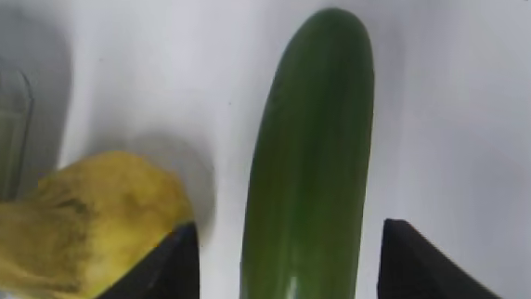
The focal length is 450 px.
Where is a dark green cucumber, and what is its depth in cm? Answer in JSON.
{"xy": [307, 182], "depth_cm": 17.1}
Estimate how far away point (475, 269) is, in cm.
20.0
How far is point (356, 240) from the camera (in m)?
0.183
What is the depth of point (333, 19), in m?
0.182
